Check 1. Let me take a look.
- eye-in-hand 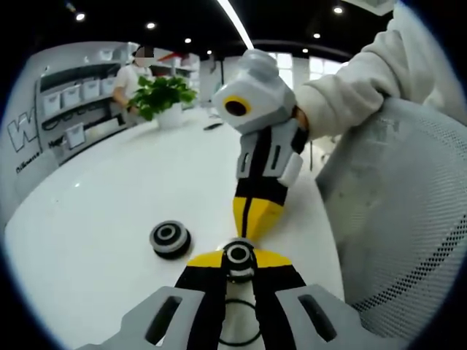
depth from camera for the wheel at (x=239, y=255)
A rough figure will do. 12 cm.
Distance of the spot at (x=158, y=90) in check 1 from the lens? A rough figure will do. 57 cm.
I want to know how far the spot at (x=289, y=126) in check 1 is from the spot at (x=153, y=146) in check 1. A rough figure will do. 47 cm.
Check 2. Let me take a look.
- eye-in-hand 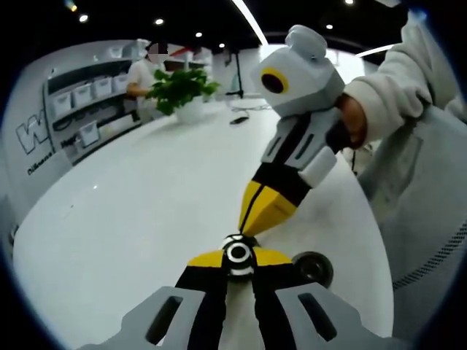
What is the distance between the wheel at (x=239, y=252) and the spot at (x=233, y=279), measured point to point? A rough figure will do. 3 cm.
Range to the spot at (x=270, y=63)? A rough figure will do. 10 cm.
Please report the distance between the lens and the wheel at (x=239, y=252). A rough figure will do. 12 cm.
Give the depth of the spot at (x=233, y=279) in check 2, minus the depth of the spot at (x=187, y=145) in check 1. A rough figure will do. -33 cm.
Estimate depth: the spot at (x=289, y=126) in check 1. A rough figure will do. 14 cm.
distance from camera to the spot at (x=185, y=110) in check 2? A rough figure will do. 66 cm.
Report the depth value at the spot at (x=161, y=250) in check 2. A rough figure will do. 15 cm.
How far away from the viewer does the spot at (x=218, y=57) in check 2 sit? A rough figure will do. 389 cm.
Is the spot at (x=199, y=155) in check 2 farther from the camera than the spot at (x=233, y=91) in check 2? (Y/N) N.
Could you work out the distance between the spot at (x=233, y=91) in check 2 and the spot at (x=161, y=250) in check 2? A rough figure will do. 216 cm.
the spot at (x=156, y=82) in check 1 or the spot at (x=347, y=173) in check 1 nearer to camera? The spot at (x=347, y=173) in check 1.
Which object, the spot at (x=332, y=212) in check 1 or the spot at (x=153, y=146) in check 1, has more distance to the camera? The spot at (x=153, y=146) in check 1.
